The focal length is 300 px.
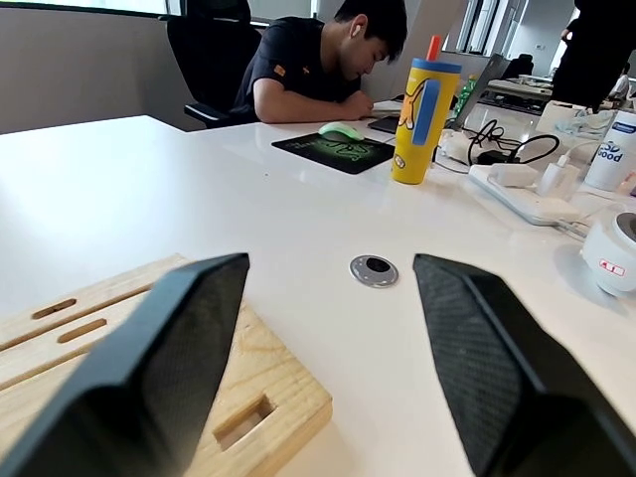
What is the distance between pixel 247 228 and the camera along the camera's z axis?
401 millimetres

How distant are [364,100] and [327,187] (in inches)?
23.98

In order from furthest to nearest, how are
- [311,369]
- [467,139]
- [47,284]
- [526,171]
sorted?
[467,139], [526,171], [47,284], [311,369]

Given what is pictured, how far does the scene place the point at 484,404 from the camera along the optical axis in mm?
65

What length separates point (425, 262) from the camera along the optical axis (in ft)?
0.307

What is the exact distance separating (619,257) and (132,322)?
46.0 centimetres

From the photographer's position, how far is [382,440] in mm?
199

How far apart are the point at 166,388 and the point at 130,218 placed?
40.3cm

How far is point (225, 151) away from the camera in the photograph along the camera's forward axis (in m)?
0.637

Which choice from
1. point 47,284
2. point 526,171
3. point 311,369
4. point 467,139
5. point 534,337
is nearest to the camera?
point 534,337

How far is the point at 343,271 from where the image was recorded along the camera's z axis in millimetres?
345

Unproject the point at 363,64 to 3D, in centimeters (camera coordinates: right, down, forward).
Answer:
(13.1, -62.9, 101.2)

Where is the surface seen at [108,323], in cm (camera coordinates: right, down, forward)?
(-16.4, 5.5, 23.1)

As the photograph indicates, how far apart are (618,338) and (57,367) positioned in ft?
1.608

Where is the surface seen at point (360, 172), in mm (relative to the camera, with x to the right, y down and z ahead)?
(76, -167, 631)

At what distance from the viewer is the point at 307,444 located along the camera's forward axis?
7.58 inches

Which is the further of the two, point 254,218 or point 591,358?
point 254,218

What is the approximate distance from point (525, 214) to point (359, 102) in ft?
2.233

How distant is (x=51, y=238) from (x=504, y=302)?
1.456ft

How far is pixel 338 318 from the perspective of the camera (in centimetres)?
28.6

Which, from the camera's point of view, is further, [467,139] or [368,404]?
[467,139]

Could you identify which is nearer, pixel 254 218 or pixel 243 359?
pixel 243 359

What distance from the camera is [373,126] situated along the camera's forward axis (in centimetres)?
95.5
